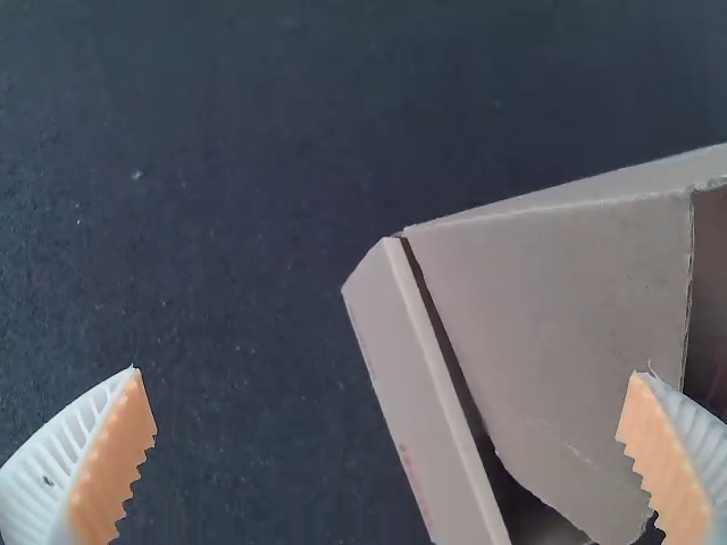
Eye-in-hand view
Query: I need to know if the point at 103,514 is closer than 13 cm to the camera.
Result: Yes.
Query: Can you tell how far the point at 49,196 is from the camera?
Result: 25.3 cm.
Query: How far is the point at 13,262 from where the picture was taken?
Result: 24.2 cm.
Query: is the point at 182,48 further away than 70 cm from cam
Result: No.
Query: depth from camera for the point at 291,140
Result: 29.0 cm.
